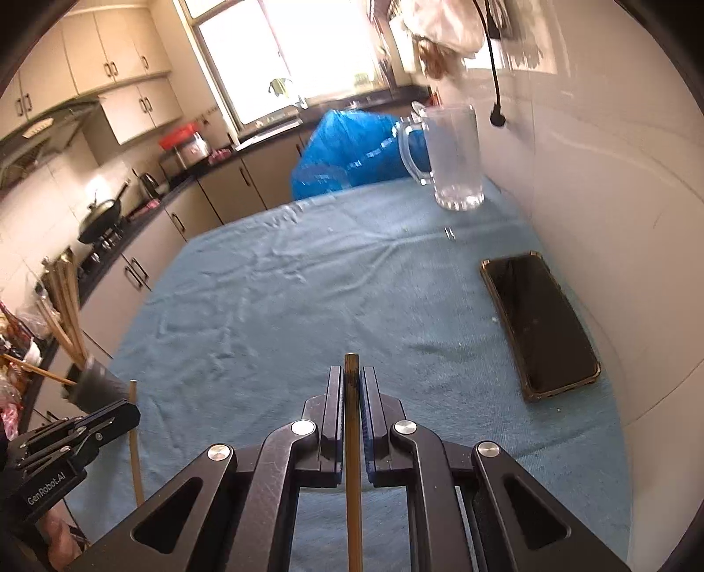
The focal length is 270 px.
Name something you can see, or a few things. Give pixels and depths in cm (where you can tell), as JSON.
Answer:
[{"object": "phone", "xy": [539, 326], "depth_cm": 19.5}, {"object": "glass mug", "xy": [453, 159]}]

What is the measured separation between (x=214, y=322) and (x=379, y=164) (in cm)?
43.8

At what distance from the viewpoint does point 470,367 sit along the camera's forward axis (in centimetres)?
20.4

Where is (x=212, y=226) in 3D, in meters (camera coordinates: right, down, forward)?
(-0.862, -0.494, 1.522)

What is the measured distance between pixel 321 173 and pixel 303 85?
1413 millimetres

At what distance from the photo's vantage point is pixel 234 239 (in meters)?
0.51

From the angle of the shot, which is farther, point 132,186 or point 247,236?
point 132,186

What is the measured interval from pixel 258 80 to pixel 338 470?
224.5 centimetres

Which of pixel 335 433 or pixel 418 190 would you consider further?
pixel 418 190

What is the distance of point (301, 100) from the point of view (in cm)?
134.2

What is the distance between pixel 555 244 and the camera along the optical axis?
1.245 ft

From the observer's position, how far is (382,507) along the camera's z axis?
14.8 centimetres

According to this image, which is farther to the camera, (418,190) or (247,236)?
(247,236)

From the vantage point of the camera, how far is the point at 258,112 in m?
1.60

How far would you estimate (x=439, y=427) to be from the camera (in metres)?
0.18

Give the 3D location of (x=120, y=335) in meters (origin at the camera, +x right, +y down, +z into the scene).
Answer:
(-0.956, 0.131, 0.837)

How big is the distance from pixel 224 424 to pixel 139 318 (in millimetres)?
365

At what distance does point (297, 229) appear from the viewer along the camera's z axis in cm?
44.6
